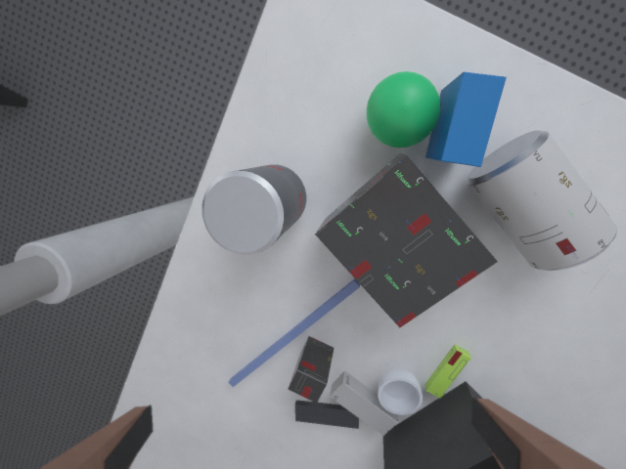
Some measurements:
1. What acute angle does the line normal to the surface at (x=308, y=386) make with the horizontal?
Roughly 90 degrees.
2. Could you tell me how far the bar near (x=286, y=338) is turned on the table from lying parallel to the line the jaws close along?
Roughly 43 degrees.
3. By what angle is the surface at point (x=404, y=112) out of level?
Roughly 8 degrees.
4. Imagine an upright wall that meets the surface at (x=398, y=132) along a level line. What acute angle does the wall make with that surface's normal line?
Roughly 39 degrees.
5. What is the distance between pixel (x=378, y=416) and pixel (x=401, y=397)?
Roughly 3.9 cm.
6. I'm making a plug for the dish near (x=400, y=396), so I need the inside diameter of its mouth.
Roughly 4.5 cm.
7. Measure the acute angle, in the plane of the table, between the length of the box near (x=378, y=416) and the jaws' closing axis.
Roughly 36 degrees.
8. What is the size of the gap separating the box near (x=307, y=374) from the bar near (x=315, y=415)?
Roughly 6.0 cm.
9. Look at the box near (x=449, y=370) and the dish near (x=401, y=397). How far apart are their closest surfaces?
Roughly 0.6 cm.
